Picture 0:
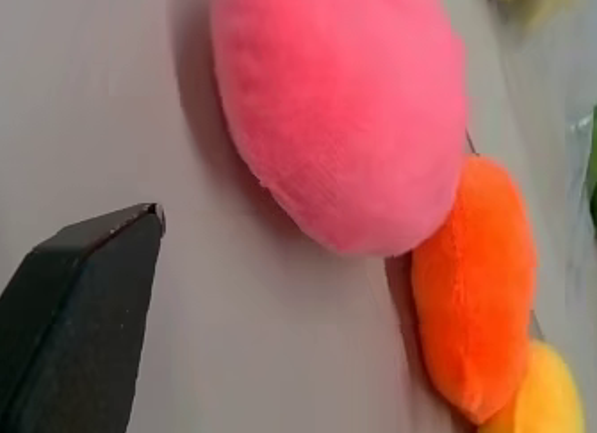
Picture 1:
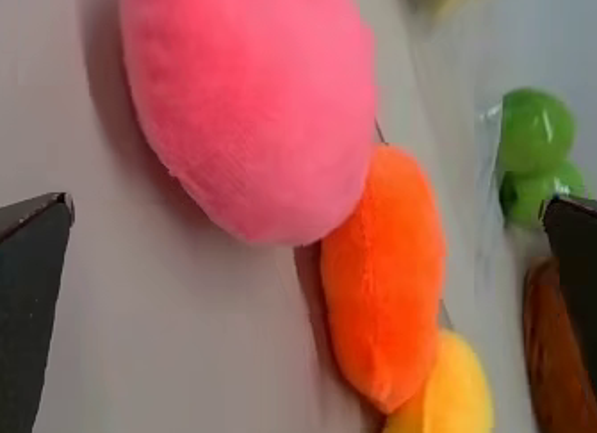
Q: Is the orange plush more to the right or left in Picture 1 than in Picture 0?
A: left
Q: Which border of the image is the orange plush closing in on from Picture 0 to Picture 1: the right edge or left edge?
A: left edge
